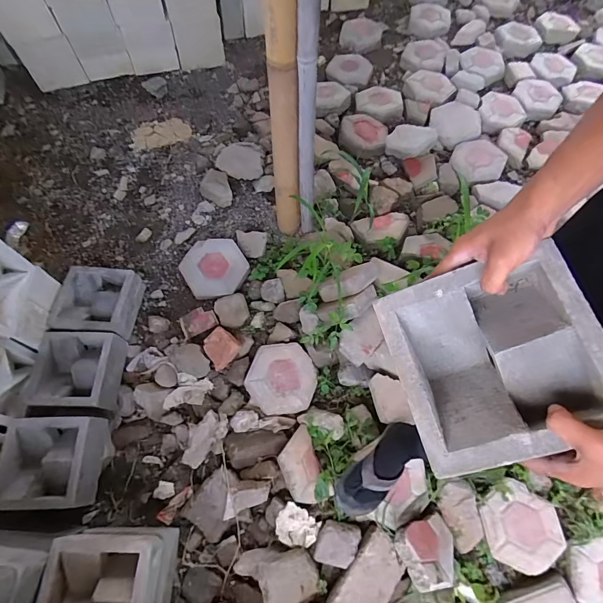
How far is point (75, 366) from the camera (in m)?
0.996
